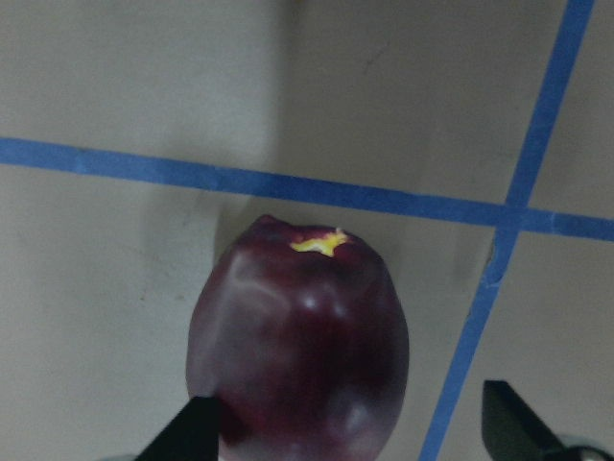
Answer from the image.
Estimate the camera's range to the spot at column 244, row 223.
Approximately 176 mm.
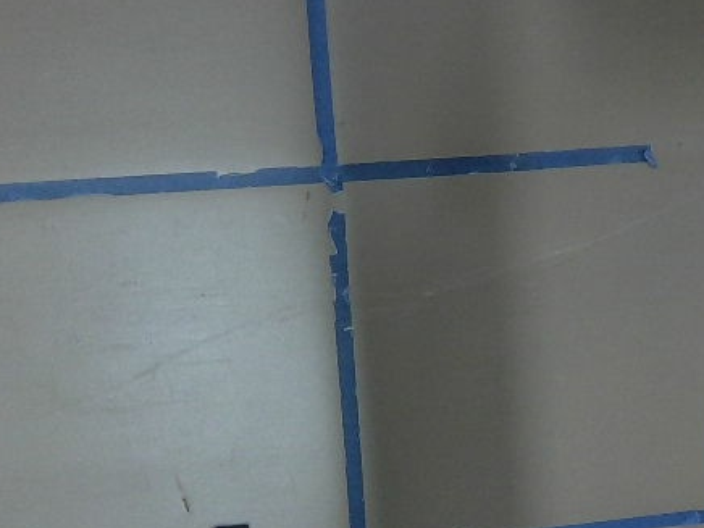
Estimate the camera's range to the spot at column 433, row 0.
Approximately 408 mm.
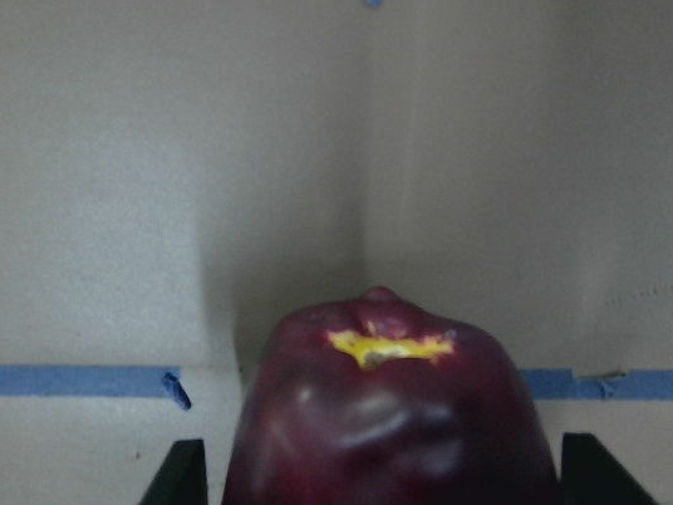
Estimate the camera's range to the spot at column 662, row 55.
Approximately 140 mm.
